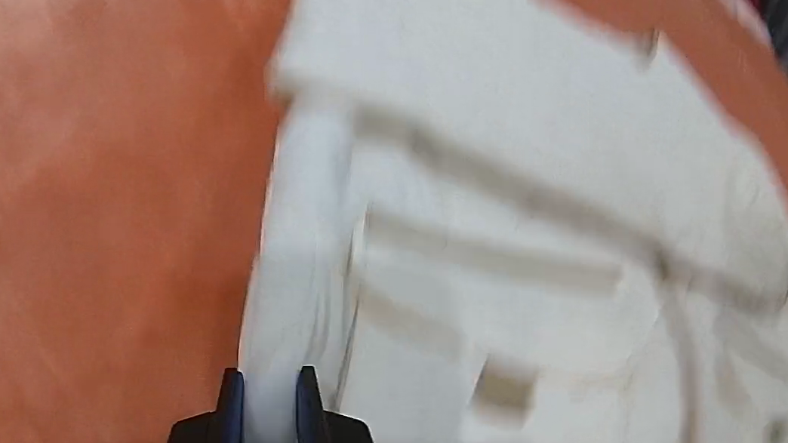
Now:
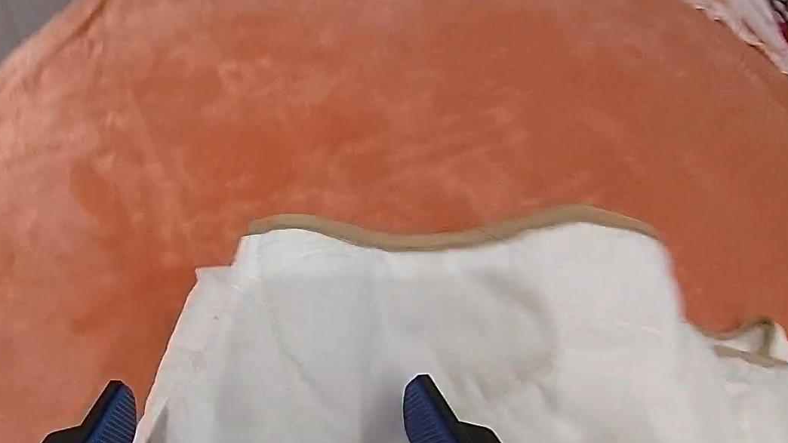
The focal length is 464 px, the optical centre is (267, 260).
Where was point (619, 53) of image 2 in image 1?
out of view
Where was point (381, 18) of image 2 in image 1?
out of view
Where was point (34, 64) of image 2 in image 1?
out of view
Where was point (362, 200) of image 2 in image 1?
out of view
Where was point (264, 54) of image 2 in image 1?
out of view
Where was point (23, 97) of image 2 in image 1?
out of view
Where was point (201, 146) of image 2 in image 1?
out of view
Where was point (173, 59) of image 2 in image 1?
out of view
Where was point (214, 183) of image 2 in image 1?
out of view
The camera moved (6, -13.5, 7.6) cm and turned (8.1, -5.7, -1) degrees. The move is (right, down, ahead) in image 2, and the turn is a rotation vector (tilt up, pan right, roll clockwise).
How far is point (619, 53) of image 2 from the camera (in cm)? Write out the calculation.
Same point in image 1: out of view, so can't triangulate
Estimated depth ≈ 39.8 cm
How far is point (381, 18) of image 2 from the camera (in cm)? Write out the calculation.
Same point in image 1: out of view, so can't triangulate
Estimated depth ≈ 38.9 cm
